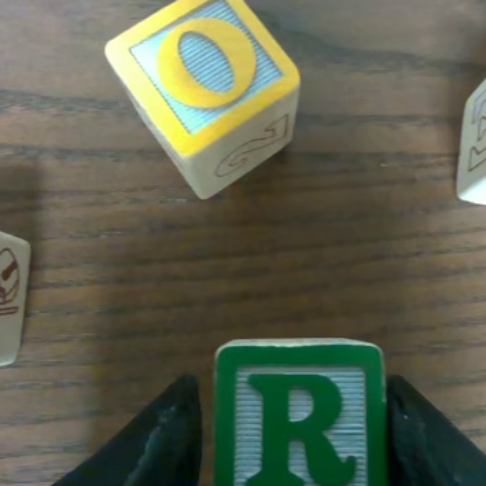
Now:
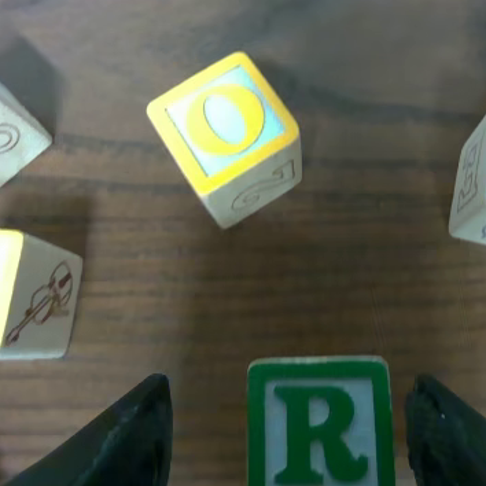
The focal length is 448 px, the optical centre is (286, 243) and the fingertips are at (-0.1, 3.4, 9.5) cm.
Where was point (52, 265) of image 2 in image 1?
out of view
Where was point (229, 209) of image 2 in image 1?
[213, 174]
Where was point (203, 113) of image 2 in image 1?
[179, 54]
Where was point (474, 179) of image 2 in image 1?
out of view
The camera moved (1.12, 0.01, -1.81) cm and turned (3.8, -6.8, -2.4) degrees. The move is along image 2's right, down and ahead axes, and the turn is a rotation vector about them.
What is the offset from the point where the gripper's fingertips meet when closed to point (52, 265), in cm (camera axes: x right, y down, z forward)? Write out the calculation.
Same point in image 1: out of view, so can't triangulate
Depth by eye ≈ 11.7 cm
Right of the camera = (x - centre x) * depth / focal length = (52 - 286) * 11.7 / 448 = -6.1 cm
Down from the camera = (y - centre y) * depth / focal length = (265 - 243) * 11.7 / 448 = 0.6 cm
Offset = (right, down, depth) - fingertips = (-6.1, 0.6, 11.7) - (-0.1, 3.4, 9.5) = (-6.0, -2.8, 2.2) cm
Is that point where the fingertips would close? no
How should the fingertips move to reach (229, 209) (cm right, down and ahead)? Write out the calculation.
Same point in image 1: (213, 174)
Lens distortion: small
Corrected for the turn = (213, 174) rotated by (-3.8, 6.8, 2.4) degrees = (269, 203)
Parallax in x = 269 - 229 = 40 px
Pixels from centre = 269 - 286 = -17 px
Depth = (focal length * move right - pixels from centre * move ahead) / parallax = (448 * 1.12 - (-17) * (-1.81)) / 40 = (501.76 - 30.77) / 40 = 470.99 / 40 = 11.8 cm
Right of the camera = (x - centre x) * depth / focal length = (229 - 286) * 11.8 / 448 = -1.5 cm
Down from the camera = (y - centre y) * depth / focal length = (209 - 243) * 11.8 / 448 = -0.9 cm
Offset = (right, down, depth) - fingertips = (-1.5, -0.9, 11.8) - (-0.1, 3.4, 9.5) = (-1.4, -4.3, 2.3) cm
Is that point where the fingertips would close? no
